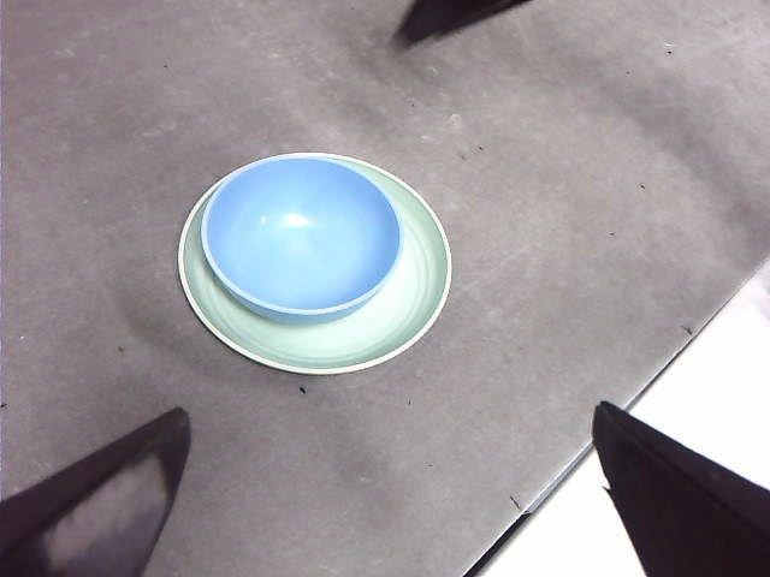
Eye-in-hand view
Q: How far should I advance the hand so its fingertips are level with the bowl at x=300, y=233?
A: 0.318 meters
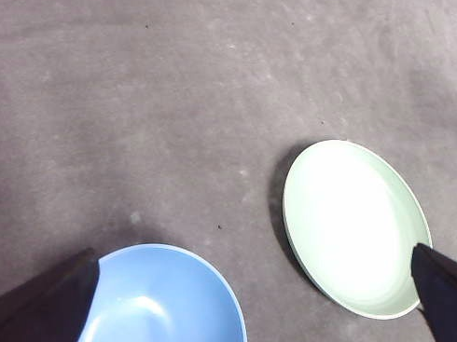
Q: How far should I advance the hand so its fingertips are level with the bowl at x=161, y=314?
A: 0.171 meters
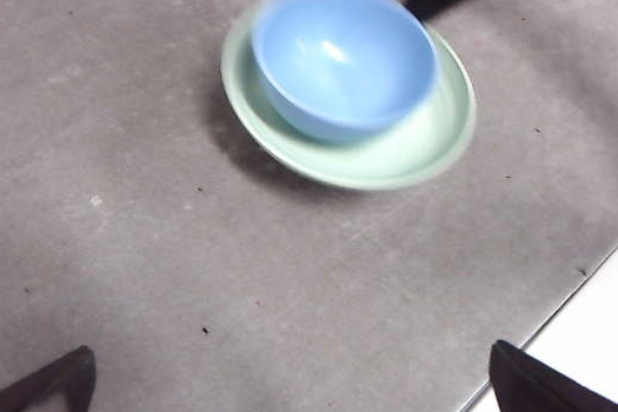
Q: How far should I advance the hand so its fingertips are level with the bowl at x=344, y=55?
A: 0.390 meters
